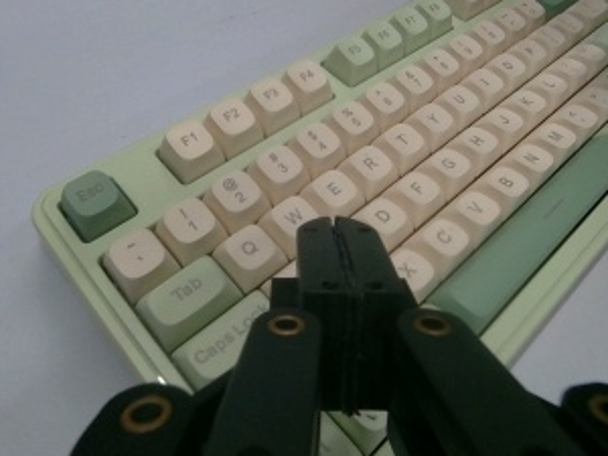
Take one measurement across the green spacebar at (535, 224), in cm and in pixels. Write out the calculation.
Physical span ≈ 1.7 cm
Endpoints: (520, 209), (556, 245)
Span in pixels = √((556 − 520)² + (245 − 209)²) = 51 px
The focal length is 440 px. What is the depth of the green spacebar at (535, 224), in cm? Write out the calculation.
Depth = focal length × physical span / span in pixels = 440 × 1.7 / 51 = 14.7 cm
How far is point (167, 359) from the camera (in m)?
0.12
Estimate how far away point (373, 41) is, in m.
0.20
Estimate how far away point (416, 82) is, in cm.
18.5
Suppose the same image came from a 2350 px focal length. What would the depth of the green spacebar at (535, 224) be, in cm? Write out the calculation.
Depth = focal length × physical span / span in pixels = 2350 × 1.7 / 51 = 78.3 cm
